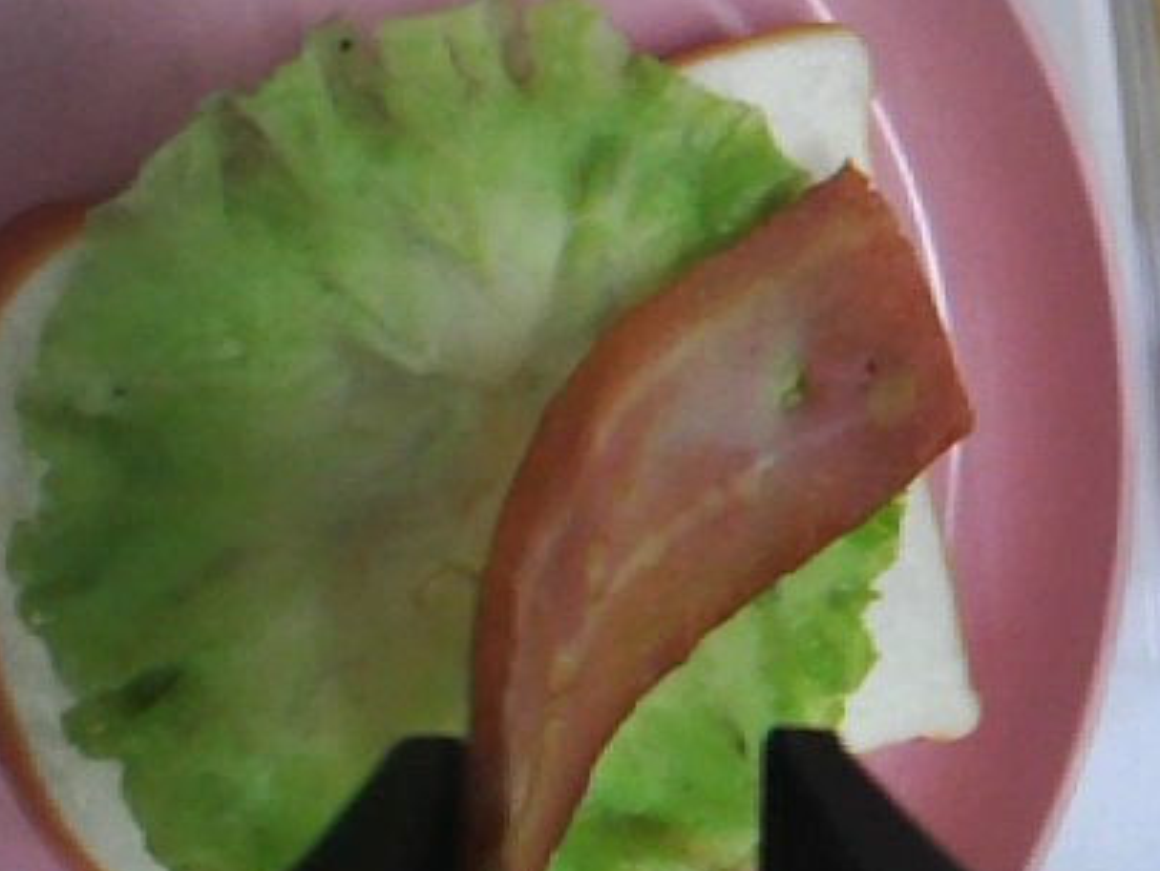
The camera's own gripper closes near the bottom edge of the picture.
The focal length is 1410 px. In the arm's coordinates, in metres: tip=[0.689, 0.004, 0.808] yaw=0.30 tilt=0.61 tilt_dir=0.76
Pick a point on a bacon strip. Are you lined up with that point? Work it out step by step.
Bacon strip: pixel (700, 451)
Where the gripper would land if it went straight down: (385, 706)
Offset right in the picture ≈ 0.036 m
Offset up in the picture ≈ 0.029 m
Picture right, in the arm's axes = (cos(yaw), sin(yaw)) = (cos(0.30), sin(0.30)) = (0.955, 0.296)
Picture up, in the arm's axes = (-sin(yaw), cos(yaw)) = (-0.296, 0.955)
Move = offset right · picture right + offset up · picture up = 0.036 · (0.955, 0.296) + 0.029 · (-0.296, 0.955) = (0.026, 0.038) m
Goal = tip + move = (0.689, 0.004) + (0.026, 0.038) = (0.715, 0.042) m
Distance to move = √(0.026² + 0.038²) = 0.046 m
Lined up (within 0.02 m)? 0.046 ≥ 0.02, so no
